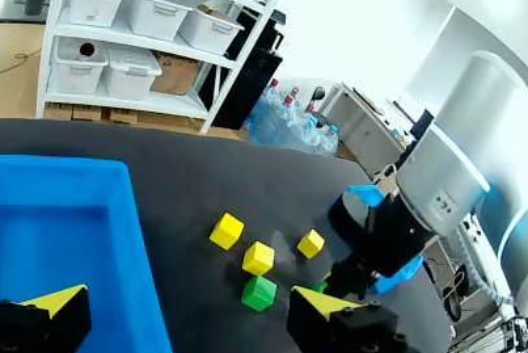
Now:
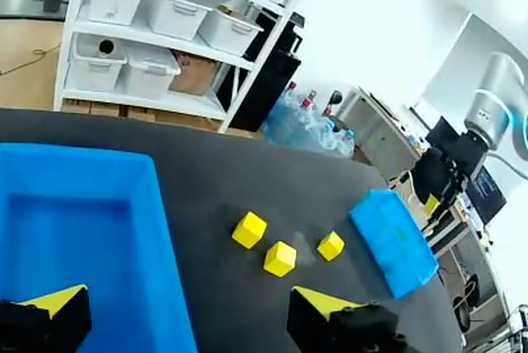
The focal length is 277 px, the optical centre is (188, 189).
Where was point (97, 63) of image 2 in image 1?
[78, 66]
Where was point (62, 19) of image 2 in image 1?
[43, 22]
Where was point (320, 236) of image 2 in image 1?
[299, 235]
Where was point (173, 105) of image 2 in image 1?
[155, 106]
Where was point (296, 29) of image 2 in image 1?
[277, 26]
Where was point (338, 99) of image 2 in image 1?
[321, 95]
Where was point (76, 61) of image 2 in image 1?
[57, 64]
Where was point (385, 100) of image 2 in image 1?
[368, 94]
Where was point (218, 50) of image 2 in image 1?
[199, 50]
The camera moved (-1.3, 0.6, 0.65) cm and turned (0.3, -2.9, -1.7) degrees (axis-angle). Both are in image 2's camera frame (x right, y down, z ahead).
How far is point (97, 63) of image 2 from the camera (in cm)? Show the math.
Same point in image 1: (78, 66)
Lens distortion: too large to triangulate
Estimated depth ≈ 130.5 cm
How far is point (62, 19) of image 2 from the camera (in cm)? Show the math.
Same point in image 1: (43, 22)
Lens distortion: too large to triangulate
Estimated depth ≈ 231.9 cm
